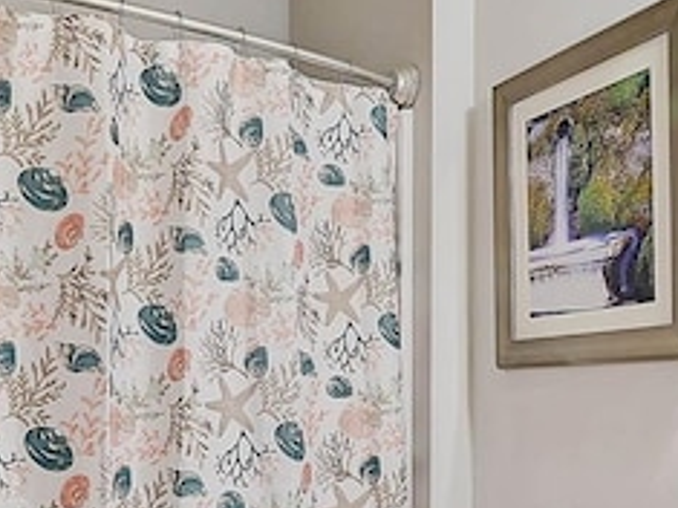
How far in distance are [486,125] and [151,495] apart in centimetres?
110

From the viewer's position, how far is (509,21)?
6.29ft

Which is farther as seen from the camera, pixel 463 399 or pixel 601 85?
pixel 463 399

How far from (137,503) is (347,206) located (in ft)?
2.63

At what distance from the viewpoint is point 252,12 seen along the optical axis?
2.69 meters

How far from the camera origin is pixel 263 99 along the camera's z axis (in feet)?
6.20

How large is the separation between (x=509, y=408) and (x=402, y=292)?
383mm

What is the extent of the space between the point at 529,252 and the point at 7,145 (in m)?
1.04

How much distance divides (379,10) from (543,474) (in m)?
1.24

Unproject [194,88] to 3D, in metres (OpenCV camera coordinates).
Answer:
(-0.29, -0.32, 1.81)

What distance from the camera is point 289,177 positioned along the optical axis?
1.88 meters

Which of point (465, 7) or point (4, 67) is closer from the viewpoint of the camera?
point (4, 67)

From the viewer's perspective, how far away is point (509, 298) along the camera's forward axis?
70.5 inches

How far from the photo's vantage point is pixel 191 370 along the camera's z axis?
5.51 ft

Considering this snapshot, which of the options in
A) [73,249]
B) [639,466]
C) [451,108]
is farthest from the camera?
[451,108]

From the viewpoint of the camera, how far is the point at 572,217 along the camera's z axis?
165cm

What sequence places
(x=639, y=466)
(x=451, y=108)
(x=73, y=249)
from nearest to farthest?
(x=639, y=466) → (x=73, y=249) → (x=451, y=108)

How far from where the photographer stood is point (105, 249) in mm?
1672

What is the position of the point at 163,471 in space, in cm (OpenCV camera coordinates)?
(-35, 44, 165)

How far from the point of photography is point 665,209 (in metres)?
1.43

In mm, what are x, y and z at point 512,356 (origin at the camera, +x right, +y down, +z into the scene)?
(374, 223, 1756)

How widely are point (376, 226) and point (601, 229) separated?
57cm

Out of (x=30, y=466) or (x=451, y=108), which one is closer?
(x=30, y=466)
